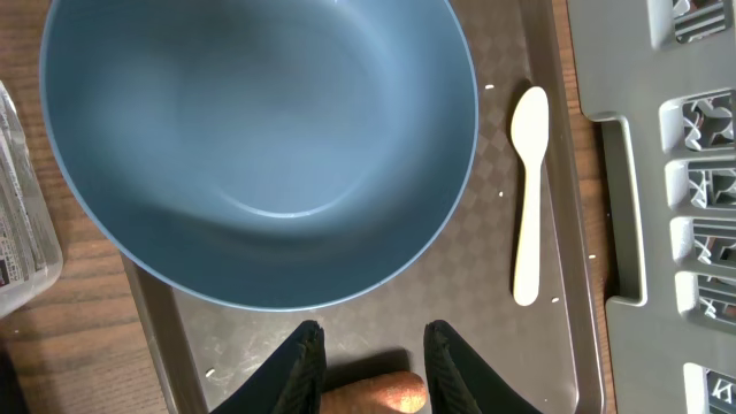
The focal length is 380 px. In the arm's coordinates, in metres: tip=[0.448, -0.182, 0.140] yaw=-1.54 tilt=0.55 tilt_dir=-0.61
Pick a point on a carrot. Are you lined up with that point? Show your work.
Carrot: pixel (392, 392)
Going straight down, the gripper lands at: (296, 264)
Gap right in the picture ~ 0.060 m
Gap up in the picture ~ -0.085 m
Picture right, in the arm's axes = (cos(yaw), sin(yaw)) = (cos(-1.54), sin(-1.54)) = (0.031, -1.000)
Picture up, in the arm's axes = (-sin(yaw), cos(yaw)) = (1.000, 0.031)
Move = gap right * picture right + gap up * picture up = 0.060 * (0.031, -1.000) + (-0.085) * (1.000, 0.031) = (-0.083, -0.063) m
Goal = tip + move = (0.448, -0.182) + (-0.083, -0.063) = (0.365, -0.245) m
Distance to move = sqrt((-0.083)**2 + (-0.063)**2) = 0.104 m
Lined up (within 0.02 m)? 0.104 >= 0.02, so no
